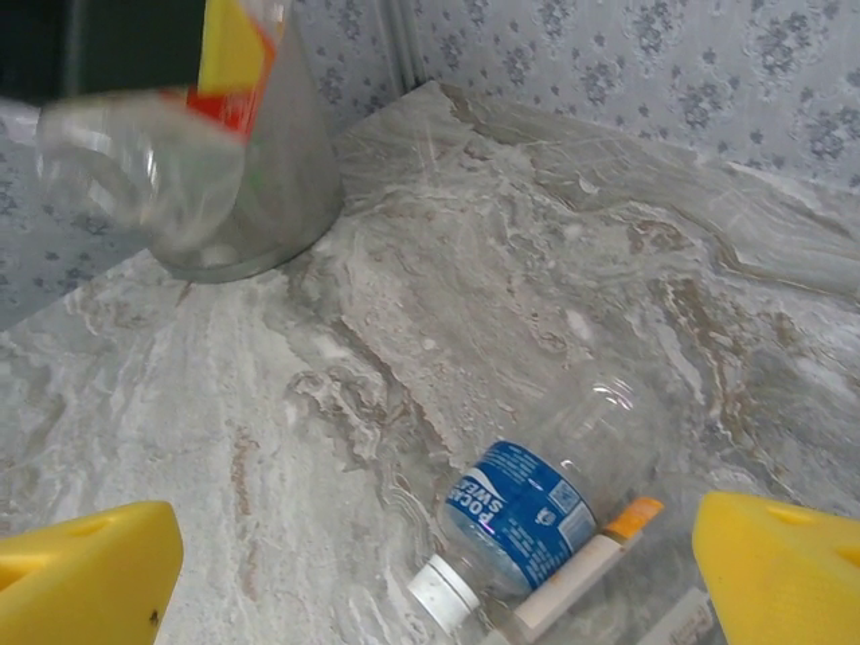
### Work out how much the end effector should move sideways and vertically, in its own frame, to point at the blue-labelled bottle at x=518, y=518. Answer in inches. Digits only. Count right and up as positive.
[1.6, -4.6]

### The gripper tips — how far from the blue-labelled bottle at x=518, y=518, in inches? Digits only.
6.6

